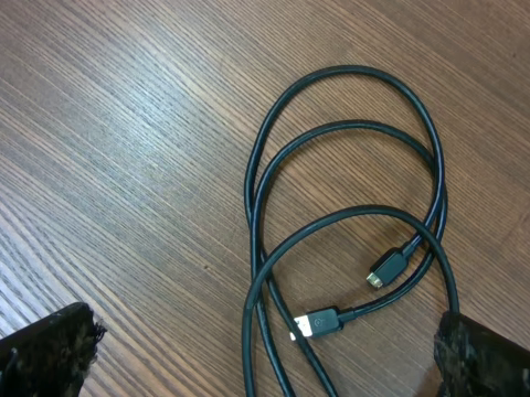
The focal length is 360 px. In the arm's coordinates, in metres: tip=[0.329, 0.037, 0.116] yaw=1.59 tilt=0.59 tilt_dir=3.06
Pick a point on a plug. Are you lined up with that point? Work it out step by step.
Plug: at (319, 323)
Spot straight below the gripper: (254, 281)
Gap right in the image ≈ 0.039 m
Gap up in the image ≈ -0.025 m
Image right, in the arm's axes = (cos(yaw), sin(yaw)) = (cos(1.59), sin(1.59)) = (-0.019, 1.000)
Image up, in the arm's axes = (-sin(yaw), cos(yaw)) = (-1.000, -0.019)
Move = gap right · image right + gap up · image up = 0.039 · (-0.019, 1.000) + (-0.025) · (-1.000, -0.019) = (0.024, 0.039) m
Target = tip + move = (0.329, 0.037) + (0.024, 0.039) = (0.353, 0.076) m
Distance to move = √(0.024² + 0.039²) = 0.046 m
Lined up (within 0.02 m)? 0.046 ≥ 0.02, so no
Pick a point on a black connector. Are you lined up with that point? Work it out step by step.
Black connector: at (388, 268)
Spot straight below the gripper: (254, 281)
Gap right in the image ≈ 0.081 m
Gap up in the image ≈ 0.007 m
Image right, in the arm's axes = (cos(yaw), sin(yaw)) = (cos(1.59), sin(1.59)) = (-0.019, 1.000)
Image up, in the arm's axes = (-sin(yaw), cos(yaw)) = (-1.000, -0.019)
Move = gap right · image right + gap up · image up = 0.081 · (-0.019, 1.000) + 0.007 · (-1.000, -0.019) = (-0.009, 0.081) m
Target = tip + move = (0.329, 0.037) + (-0.009, 0.081) = (0.320, 0.118) m
Distance to move = √((-0.009)² + 0.081²) = 0.081 m
Lined up (within 0.02 m)? 0.081 ≥ 0.02, so no
